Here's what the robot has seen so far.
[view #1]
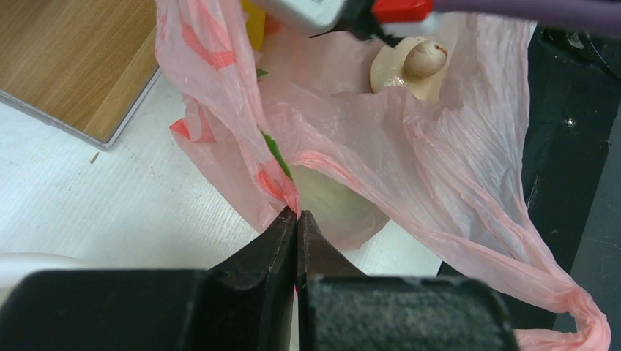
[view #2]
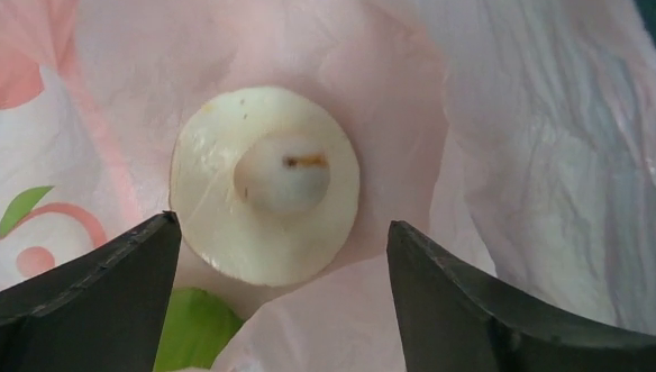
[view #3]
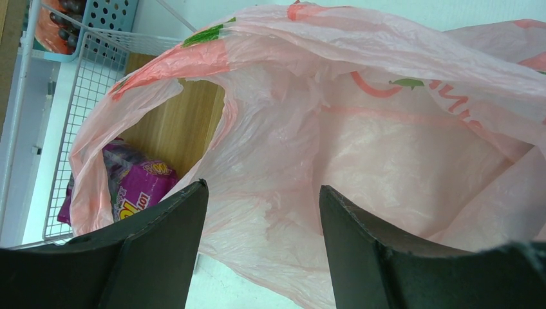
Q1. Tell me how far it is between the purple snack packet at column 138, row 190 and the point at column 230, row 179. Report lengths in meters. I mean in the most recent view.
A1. around 0.147 meters

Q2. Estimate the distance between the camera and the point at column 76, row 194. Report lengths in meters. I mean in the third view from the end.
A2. around 0.286 meters

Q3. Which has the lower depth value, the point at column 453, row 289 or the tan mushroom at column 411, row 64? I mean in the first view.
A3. the point at column 453, row 289

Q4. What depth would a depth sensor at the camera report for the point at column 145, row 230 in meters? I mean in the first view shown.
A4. around 0.290 meters

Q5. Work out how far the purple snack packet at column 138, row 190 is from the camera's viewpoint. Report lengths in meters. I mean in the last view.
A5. around 0.327 meters

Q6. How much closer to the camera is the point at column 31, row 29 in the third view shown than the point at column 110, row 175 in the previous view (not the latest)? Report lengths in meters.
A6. 0.095 meters

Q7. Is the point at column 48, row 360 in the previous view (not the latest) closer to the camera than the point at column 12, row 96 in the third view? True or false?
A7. true

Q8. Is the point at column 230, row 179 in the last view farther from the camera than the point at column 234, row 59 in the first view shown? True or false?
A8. true

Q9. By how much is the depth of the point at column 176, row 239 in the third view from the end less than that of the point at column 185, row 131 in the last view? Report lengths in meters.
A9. 0.104 meters

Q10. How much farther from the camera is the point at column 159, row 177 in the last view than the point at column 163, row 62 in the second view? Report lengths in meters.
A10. 0.101 meters

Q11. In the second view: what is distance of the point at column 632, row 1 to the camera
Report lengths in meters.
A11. around 0.173 meters

